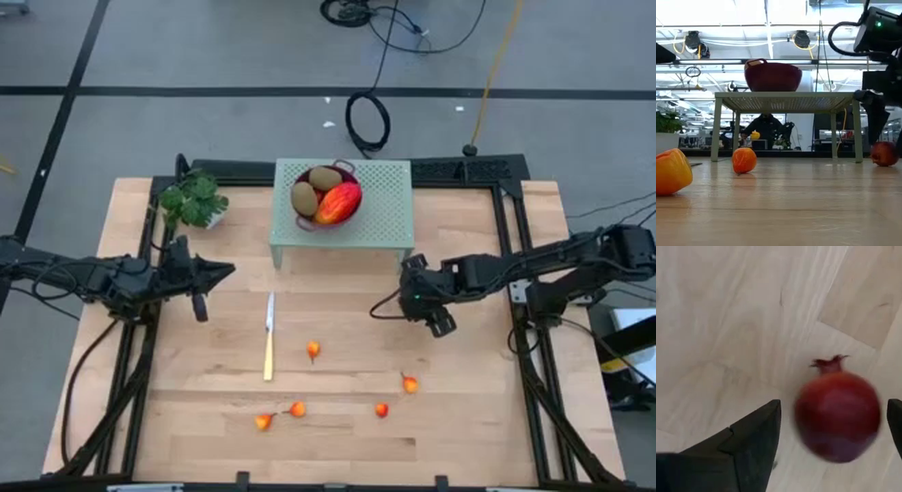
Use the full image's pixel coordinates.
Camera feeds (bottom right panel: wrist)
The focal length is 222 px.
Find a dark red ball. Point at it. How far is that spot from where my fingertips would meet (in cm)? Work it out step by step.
Where the fingertips would meet: at (833, 408), depth: about 10.9 cm
Dark red ball: at (837, 415), depth: about 10.3 cm
Forward = object depth - fingertip depth = 10.3 - 10.9 = -0.6 cm
Right of the fingertips: about 0.1 cm
Down from the fingertips: about 0.2 cm
Distance = sqrt(forward^2 + right^2 + down^2) = sqrt((-0.6)^2 + 0.1^2 + 0.2^2) = 0.6 cm
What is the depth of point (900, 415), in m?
0.09
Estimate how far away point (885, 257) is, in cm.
14.2
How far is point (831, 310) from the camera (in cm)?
13.7
